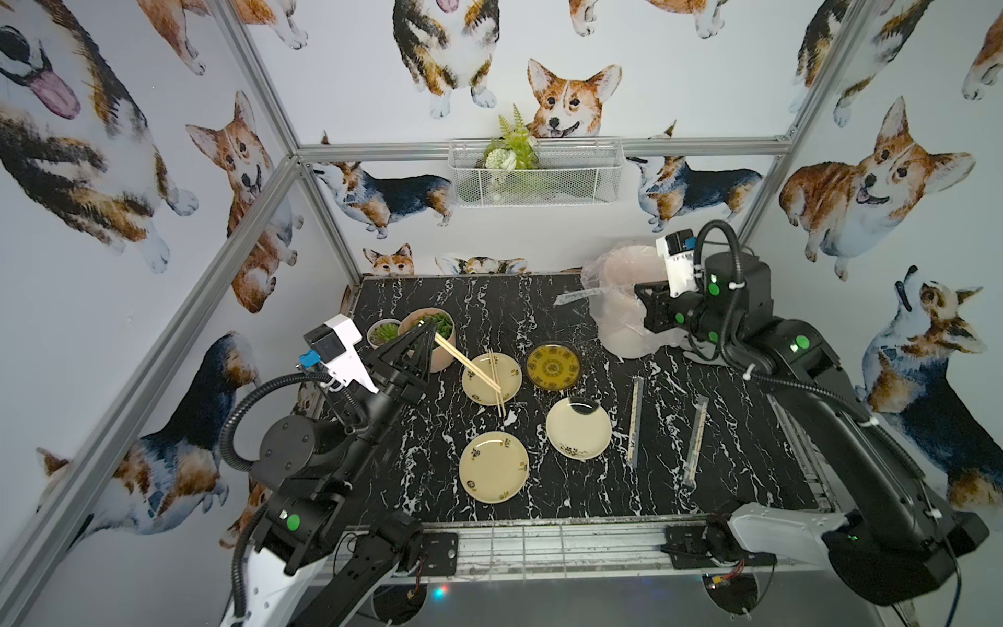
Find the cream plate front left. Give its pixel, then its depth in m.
(492, 463), 0.857 m
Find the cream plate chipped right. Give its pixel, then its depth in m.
(590, 433), 0.897 m
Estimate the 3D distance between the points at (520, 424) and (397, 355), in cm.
53.1
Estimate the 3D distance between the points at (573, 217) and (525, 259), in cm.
21.5
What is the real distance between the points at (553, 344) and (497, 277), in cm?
31.4
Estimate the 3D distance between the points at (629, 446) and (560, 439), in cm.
15.8
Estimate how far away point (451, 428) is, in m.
0.92
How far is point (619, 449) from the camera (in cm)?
88.6
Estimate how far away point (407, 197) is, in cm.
107.7
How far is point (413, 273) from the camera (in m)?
1.28
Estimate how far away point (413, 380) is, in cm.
48.0
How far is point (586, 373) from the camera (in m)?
1.02
